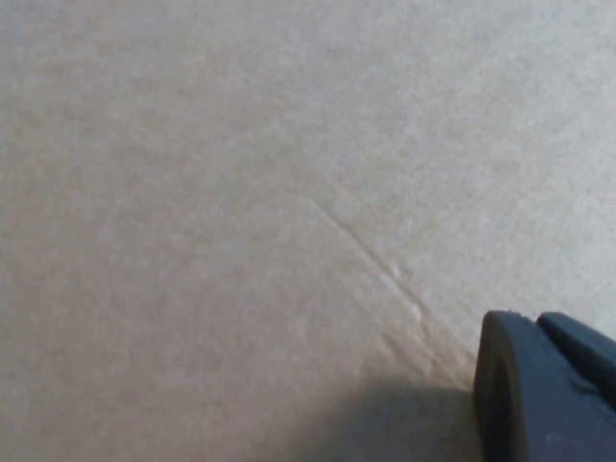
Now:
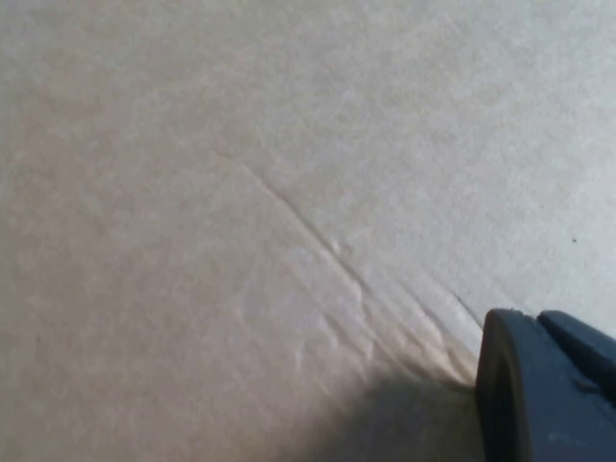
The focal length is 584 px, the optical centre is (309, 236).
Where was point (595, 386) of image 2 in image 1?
on the gripper
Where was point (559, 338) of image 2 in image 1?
on the gripper
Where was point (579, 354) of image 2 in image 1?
on the gripper
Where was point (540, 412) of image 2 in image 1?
on the gripper
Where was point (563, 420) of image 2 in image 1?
on the gripper
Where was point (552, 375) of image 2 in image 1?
on the gripper
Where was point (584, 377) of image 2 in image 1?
on the gripper
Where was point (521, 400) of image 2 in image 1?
on the gripper
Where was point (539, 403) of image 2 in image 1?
on the gripper
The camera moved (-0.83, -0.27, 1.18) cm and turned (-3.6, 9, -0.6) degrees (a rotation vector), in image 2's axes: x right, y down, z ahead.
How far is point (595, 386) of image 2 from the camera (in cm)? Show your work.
Match in image 1: it moves with the camera, so can't triangulate
Estimated depth ~ 8.5 cm
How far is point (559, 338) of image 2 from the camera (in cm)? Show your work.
Match in image 1: it moves with the camera, so can't triangulate
Estimated depth ~ 10.3 cm
